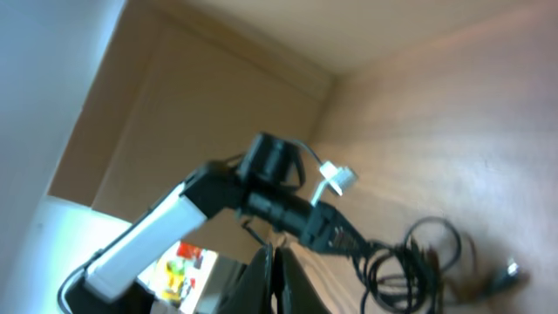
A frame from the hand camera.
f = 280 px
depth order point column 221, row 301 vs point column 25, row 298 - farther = Point column 221, row 301
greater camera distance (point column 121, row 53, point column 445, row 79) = Point column 121, row 53
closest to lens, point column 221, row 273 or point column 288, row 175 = Point column 288, row 175
